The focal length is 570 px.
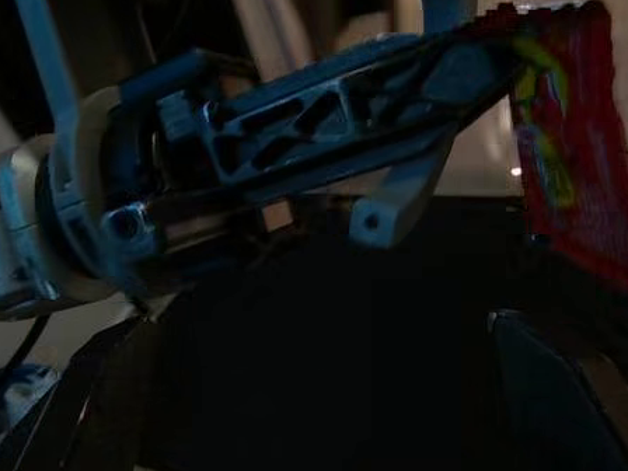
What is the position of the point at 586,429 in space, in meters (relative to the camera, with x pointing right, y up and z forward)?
(0.036, -0.026, 0.076)

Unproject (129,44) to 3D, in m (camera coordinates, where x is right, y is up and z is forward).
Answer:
(-0.056, 0.058, 0.169)

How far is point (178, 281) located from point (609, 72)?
115 millimetres

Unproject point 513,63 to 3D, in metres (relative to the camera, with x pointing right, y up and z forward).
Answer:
(0.042, 0.036, 0.123)

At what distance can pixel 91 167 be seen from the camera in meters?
0.148

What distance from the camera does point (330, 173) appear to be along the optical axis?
13.1 centimetres

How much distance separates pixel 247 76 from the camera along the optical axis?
5.79 inches

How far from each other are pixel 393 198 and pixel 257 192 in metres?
0.033

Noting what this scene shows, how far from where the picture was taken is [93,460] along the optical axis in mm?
74

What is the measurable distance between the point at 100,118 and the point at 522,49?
10.2 cm

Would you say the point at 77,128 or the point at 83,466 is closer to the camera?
the point at 83,466

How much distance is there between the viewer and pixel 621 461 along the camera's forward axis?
0.227 ft

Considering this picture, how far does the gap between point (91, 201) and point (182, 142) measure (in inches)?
1.41

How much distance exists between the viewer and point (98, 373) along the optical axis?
79mm

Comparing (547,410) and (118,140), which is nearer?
(547,410)

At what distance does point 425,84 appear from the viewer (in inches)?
4.82

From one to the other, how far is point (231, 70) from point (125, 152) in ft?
0.114

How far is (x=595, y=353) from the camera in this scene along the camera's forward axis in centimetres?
8.9

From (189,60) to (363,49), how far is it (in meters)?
0.040

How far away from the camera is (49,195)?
16.0 cm

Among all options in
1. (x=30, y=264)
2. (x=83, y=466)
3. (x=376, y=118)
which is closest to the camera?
(x=83, y=466)

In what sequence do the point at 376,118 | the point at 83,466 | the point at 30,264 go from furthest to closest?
the point at 30,264
the point at 376,118
the point at 83,466
